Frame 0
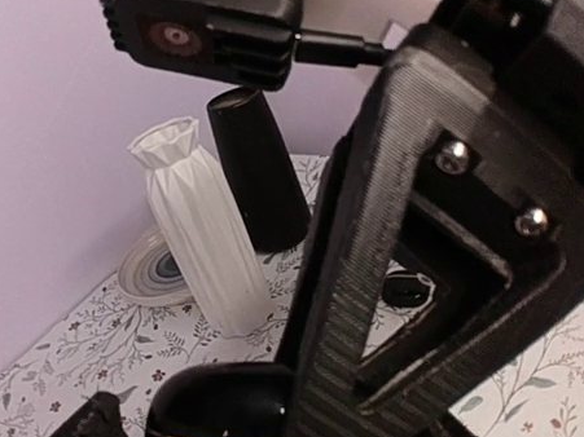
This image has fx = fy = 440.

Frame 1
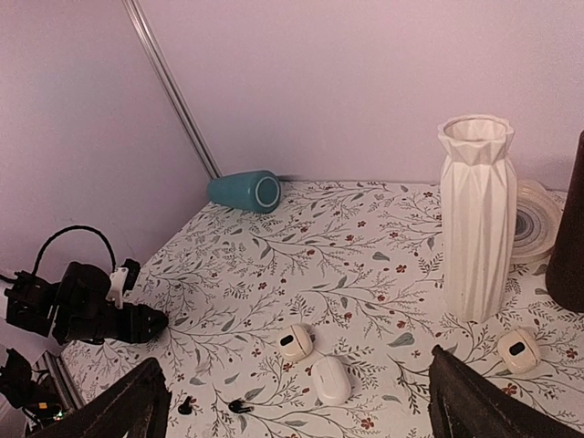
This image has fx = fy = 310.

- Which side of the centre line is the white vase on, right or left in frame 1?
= right
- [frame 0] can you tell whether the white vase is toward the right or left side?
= left
